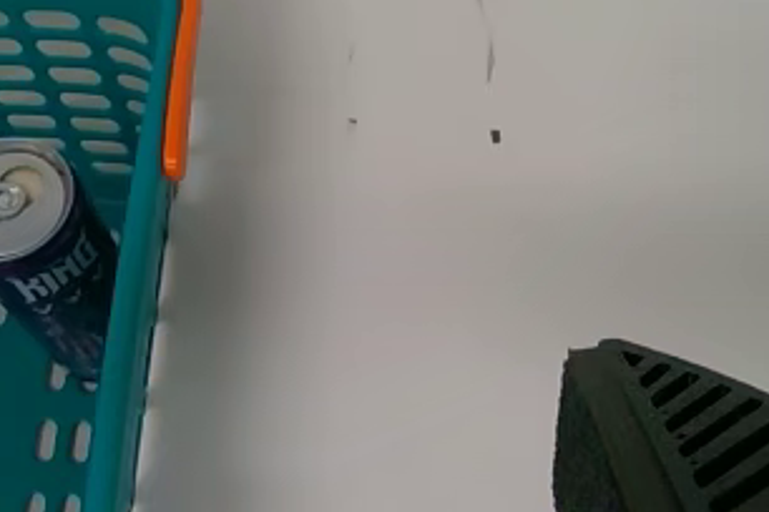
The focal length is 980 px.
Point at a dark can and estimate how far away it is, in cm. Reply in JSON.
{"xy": [16, 214], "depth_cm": 37.5}
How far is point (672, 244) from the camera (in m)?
0.374
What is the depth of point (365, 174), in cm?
39.2
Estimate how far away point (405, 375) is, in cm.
35.9
